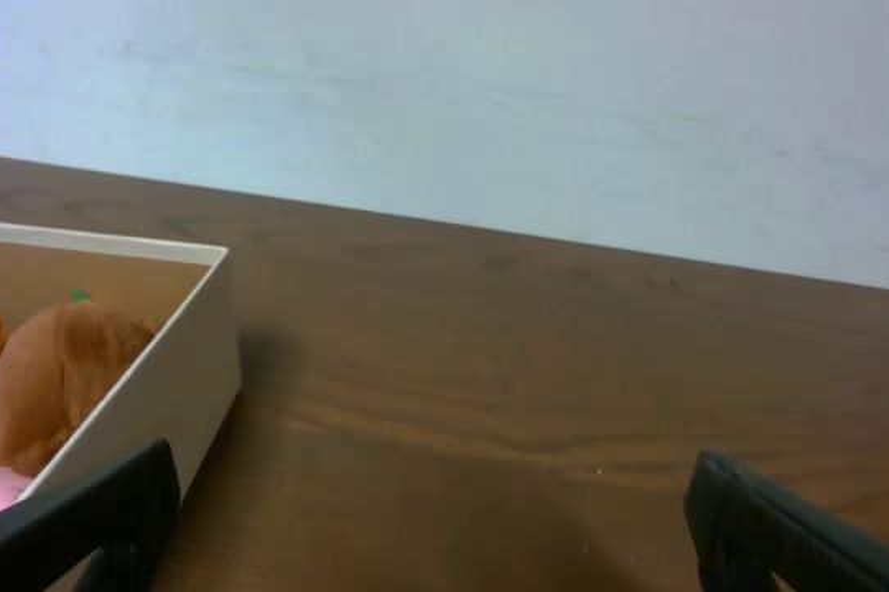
**Question:** how much further forward from the fingertips to the brown plush located at (68, 352)
**Answer:** About 124 millimeters, forward only.

**Question:** Lateral offset, tool tip to the brown plush located at (68, 352)?
**Answer:** From here, 156 millimeters left.

